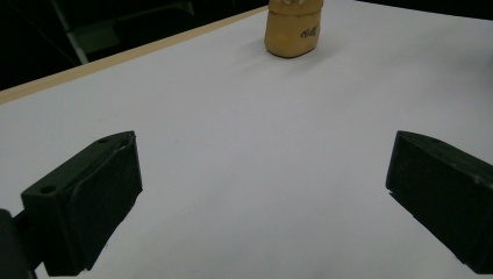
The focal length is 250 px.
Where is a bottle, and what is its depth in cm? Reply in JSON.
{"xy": [293, 19], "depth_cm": 33.7}
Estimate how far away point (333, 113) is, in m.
0.268
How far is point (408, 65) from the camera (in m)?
0.339
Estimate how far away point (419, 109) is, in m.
0.266
